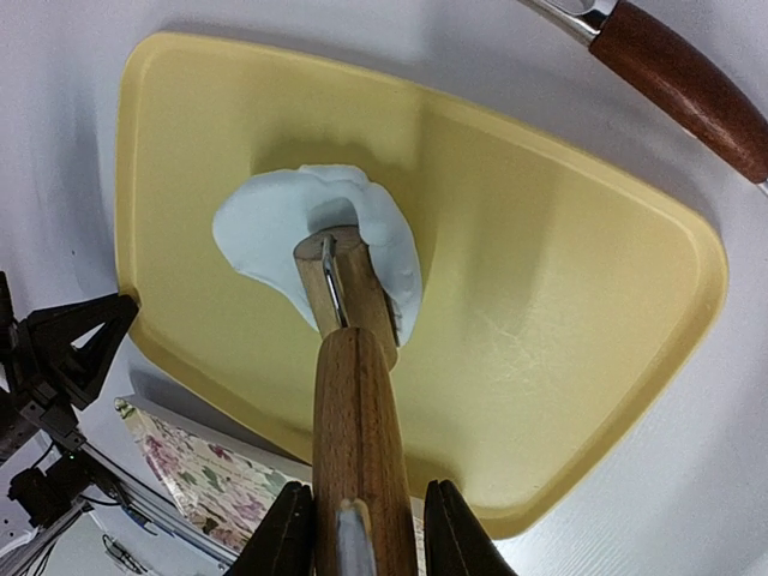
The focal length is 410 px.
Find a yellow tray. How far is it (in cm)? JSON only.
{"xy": [574, 285], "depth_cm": 15.4}
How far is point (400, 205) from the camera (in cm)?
16.8
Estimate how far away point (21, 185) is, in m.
0.291
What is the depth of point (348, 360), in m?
0.119
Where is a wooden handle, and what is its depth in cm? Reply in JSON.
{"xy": [358, 462], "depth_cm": 8.9}
